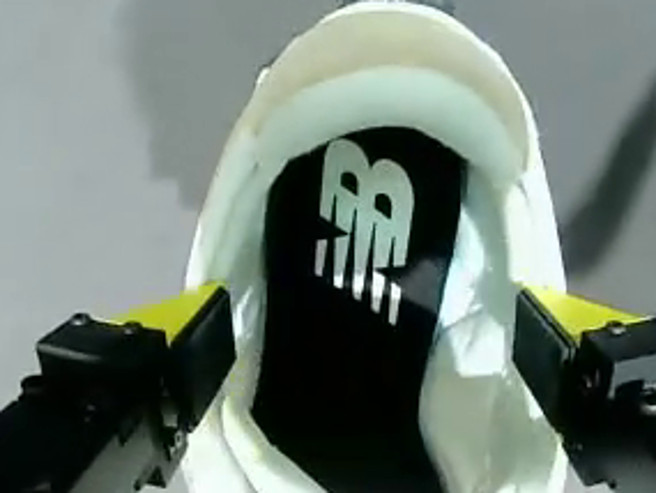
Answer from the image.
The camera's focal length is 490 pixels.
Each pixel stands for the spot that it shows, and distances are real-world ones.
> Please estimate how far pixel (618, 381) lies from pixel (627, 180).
~15 cm.
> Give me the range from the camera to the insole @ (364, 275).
~15 cm.
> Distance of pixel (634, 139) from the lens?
~18 cm.
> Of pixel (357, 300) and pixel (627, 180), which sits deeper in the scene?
Pixel (627, 180).
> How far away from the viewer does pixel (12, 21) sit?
~18 cm.
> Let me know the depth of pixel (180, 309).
~10 cm.
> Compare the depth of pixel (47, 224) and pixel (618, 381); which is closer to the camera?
Pixel (618, 381).
